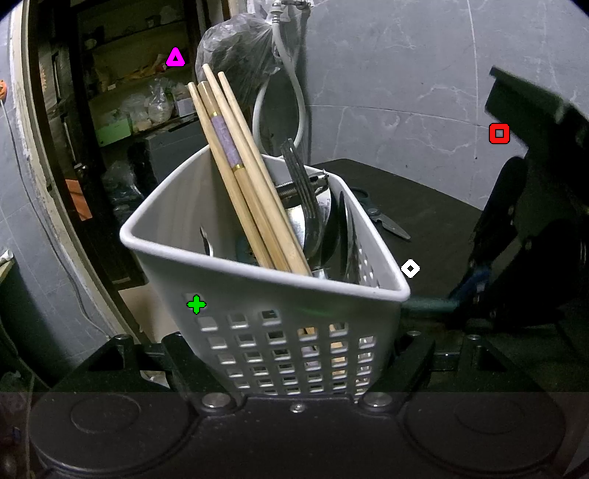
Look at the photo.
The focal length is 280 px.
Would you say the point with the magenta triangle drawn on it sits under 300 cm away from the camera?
yes
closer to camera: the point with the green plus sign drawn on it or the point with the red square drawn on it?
the point with the green plus sign drawn on it
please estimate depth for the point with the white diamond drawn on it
30.6 cm
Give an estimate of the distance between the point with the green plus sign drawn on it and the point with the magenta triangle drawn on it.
212.5 cm
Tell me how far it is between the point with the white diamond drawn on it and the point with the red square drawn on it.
26.9 cm
